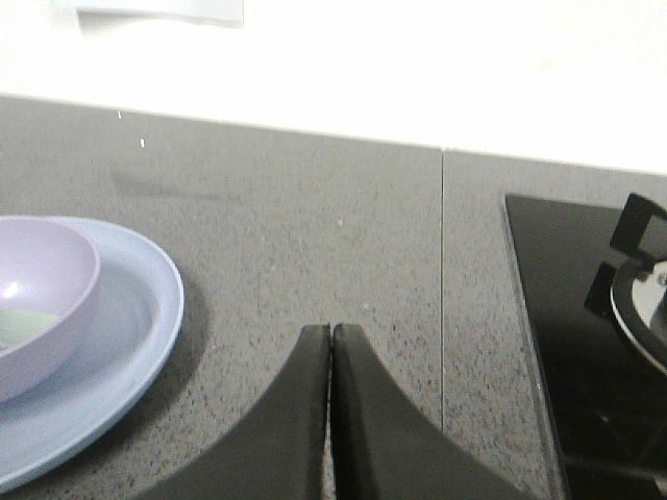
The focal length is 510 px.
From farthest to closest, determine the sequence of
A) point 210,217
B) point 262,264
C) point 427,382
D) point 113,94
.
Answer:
point 113,94, point 210,217, point 262,264, point 427,382

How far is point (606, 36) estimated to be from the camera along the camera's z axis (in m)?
0.517

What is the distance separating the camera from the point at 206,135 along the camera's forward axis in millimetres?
617

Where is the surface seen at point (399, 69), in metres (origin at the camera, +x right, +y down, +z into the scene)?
(0.072, -0.182, 0.568)

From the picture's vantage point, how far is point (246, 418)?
3.07 inches

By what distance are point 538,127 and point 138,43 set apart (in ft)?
1.541

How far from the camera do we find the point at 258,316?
0.358m

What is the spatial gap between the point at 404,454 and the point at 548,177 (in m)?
0.556

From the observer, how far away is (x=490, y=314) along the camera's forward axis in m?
0.374

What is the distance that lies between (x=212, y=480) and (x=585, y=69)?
0.582 metres

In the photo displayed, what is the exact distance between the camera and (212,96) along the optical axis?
0.626 m

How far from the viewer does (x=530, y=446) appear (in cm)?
28.2

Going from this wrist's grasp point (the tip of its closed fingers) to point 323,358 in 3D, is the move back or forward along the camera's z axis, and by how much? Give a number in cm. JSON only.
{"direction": "back", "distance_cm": 2.3}

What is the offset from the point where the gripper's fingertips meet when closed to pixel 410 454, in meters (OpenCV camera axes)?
(0.010, -0.001, -0.052)

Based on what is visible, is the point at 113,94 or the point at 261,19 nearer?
the point at 261,19

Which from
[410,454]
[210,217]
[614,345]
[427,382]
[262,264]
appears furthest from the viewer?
[210,217]

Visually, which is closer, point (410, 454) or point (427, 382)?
point (410, 454)

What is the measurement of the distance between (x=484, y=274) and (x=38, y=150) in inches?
18.98

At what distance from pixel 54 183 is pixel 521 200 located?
18.01 inches

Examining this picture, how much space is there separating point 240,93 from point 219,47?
2.17 inches

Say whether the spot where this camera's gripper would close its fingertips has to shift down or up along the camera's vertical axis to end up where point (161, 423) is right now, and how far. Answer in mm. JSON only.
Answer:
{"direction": "down", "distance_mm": 73}

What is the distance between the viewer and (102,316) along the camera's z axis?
0.340m

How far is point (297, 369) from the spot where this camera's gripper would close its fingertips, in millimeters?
28

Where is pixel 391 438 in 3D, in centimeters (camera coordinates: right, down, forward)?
(0.8, 2.9, 7.2)

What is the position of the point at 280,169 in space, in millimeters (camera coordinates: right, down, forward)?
(-58, -70, 553)

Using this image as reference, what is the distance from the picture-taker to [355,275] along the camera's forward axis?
0.403 m

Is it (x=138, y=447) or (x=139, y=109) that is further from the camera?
(x=139, y=109)
